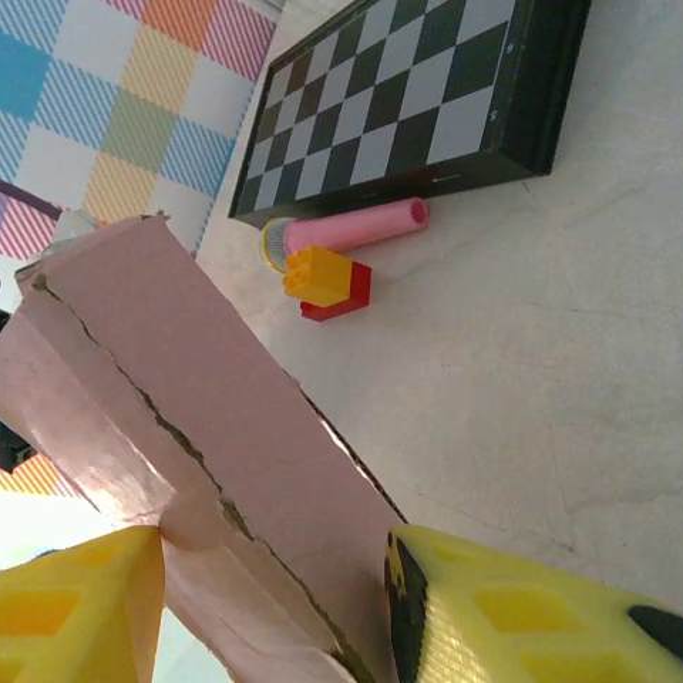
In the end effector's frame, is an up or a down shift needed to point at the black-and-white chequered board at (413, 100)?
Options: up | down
up
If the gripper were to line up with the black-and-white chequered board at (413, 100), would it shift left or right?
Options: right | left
right
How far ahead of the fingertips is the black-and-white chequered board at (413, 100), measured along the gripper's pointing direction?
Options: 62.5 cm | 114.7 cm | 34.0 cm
34.0 cm
